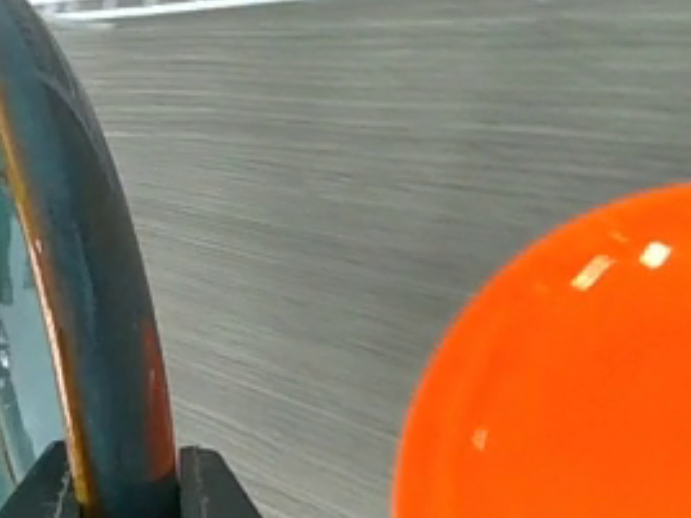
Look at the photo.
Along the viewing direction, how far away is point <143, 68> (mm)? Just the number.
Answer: 460
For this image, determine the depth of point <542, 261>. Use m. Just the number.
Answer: 0.278
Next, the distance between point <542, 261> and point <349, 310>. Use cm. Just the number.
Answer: 8.9
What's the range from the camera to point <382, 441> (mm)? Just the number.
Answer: 327
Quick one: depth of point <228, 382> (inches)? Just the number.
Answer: 14.8
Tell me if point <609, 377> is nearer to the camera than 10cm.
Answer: no
